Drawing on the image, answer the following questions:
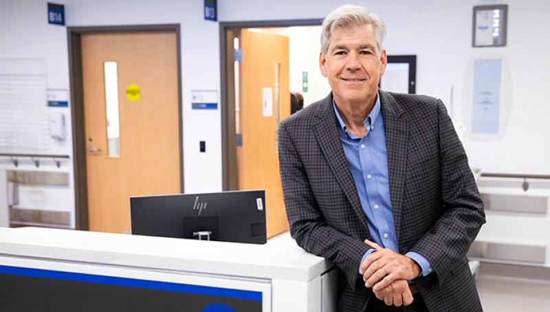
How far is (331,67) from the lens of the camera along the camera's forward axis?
1525 millimetres

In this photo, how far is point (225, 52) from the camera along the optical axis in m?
5.07

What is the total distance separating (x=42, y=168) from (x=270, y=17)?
8.97ft

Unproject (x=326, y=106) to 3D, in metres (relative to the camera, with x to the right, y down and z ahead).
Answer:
(0.14, -0.14, 1.58)

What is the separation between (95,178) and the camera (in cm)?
568

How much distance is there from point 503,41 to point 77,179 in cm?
401

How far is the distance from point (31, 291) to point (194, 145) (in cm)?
370

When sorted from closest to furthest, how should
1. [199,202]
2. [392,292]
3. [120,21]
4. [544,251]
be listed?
[392,292] < [199,202] < [544,251] < [120,21]

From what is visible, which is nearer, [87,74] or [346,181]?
[346,181]

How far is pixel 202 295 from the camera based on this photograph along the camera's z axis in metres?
1.36

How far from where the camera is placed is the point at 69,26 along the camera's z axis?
17.9ft

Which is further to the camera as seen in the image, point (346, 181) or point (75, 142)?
point (75, 142)

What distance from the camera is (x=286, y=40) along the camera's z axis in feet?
19.4

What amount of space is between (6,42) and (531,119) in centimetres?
490

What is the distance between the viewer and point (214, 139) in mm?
5164

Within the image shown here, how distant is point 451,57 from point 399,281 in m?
3.48

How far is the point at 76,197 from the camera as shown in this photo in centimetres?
562

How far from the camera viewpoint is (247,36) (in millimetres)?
5242

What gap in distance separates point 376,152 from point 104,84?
177 inches

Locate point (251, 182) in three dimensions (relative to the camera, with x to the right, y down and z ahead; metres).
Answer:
(-0.23, 0.25, 5.48)

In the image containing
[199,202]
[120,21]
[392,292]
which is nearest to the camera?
[392,292]

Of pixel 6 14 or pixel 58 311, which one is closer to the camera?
pixel 58 311

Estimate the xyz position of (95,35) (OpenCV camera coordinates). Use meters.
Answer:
(-1.72, -1.15, 5.50)
